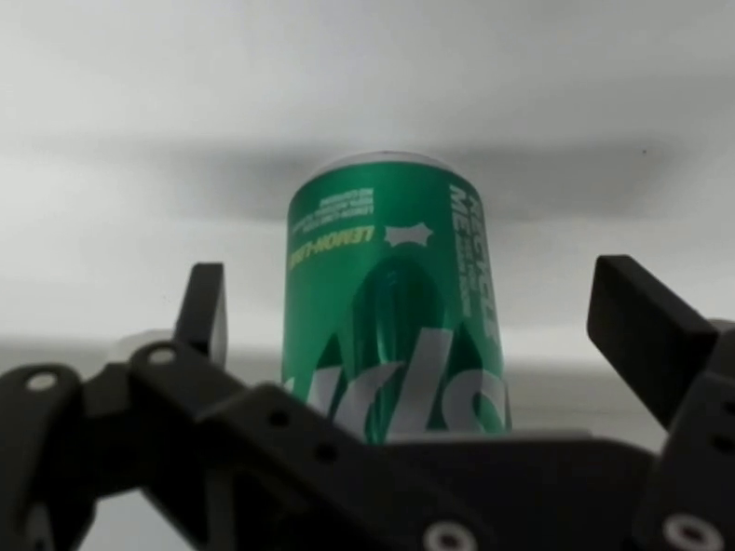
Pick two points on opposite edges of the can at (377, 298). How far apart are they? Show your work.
Actual size ~ 5.7 cm
Opposite edges: (284, 307), (492, 289)
Size in the image = sqrt((492 - 284)**2 + (307 - 289)**2) = 209 px
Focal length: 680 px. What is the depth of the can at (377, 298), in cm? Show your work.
Depth = focal length * actual size / size in the image = 680 * 5.7 / 209 = 18.5 cm
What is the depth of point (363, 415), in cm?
16.1
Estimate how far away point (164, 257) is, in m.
0.242
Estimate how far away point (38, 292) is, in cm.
27.2
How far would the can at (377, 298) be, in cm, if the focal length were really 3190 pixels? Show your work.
Depth = focal length * actual size / size in the image = 3190 * 5.7 / 209 = 87.0 cm
